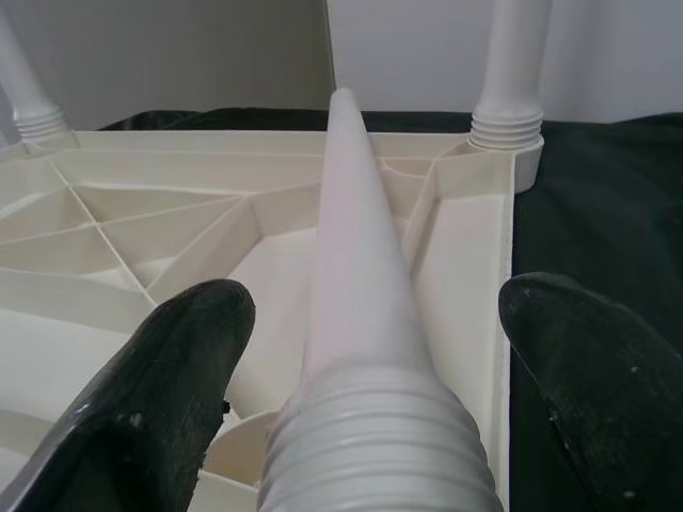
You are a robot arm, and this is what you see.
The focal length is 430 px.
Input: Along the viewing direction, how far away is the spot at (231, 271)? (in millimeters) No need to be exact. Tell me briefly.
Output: I'd estimate 254 mm.
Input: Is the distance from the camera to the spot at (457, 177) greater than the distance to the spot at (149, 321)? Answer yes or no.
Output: Yes
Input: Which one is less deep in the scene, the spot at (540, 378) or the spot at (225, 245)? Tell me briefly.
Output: That would be the spot at (540, 378).
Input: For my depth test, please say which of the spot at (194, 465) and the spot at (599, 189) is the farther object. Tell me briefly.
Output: The spot at (599, 189) sits farther back.
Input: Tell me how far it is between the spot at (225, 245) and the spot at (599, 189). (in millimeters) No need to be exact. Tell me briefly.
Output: About 265 mm.
